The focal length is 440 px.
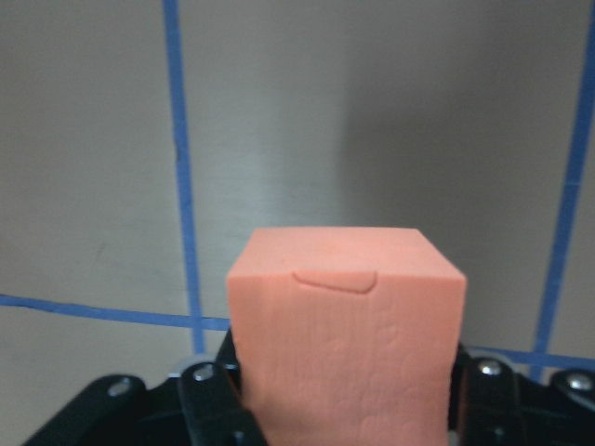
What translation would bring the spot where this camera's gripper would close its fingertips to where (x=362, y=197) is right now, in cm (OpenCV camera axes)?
(2.5, -5.4, 11.8)

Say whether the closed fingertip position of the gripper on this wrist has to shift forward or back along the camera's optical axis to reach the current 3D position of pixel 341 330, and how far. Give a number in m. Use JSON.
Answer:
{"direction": "back", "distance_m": 0.043}

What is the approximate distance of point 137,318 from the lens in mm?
331

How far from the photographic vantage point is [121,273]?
12.63 inches

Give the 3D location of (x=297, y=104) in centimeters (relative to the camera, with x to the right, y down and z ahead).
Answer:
(-0.5, -7.2, 26.5)

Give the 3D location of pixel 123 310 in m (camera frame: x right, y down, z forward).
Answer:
(-0.138, 0.068, 0.331)

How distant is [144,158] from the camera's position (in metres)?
0.290

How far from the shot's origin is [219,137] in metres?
0.279

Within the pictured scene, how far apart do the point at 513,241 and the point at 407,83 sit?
11.9 centimetres

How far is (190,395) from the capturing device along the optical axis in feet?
0.330

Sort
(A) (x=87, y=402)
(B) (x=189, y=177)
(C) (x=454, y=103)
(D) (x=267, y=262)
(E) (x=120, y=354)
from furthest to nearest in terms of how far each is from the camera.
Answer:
(E) (x=120, y=354)
(B) (x=189, y=177)
(C) (x=454, y=103)
(D) (x=267, y=262)
(A) (x=87, y=402)

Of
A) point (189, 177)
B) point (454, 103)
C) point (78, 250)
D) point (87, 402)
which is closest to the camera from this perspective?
point (87, 402)

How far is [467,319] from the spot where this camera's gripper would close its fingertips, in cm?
16.8

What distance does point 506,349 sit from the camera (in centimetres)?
29.7

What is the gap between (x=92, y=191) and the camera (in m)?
0.303

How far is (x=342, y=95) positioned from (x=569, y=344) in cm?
22.2

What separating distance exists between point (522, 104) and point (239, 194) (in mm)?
180

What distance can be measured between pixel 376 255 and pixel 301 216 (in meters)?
0.161

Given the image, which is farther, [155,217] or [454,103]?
[155,217]

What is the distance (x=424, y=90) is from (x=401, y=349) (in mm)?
181

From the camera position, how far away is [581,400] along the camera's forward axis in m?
0.094

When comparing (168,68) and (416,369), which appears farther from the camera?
(168,68)

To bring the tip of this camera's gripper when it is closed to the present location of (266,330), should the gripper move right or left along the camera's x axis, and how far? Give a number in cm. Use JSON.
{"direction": "left", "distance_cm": 2.2}

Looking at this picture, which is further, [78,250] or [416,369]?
[78,250]

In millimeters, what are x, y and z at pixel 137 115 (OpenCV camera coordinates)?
(-109, -69, 282)

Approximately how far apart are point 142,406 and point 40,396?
1.150 feet

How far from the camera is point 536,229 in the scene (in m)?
0.268
